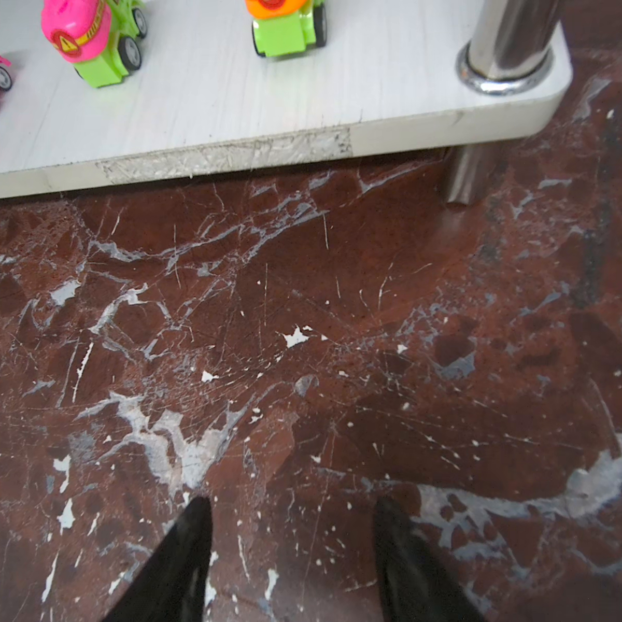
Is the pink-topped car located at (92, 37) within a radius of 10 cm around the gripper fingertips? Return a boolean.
False
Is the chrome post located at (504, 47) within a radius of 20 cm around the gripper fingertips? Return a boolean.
True
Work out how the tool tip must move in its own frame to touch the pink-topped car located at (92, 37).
Left: 8.4 cm; up: 12.0 cm; forward: 12.9 cm
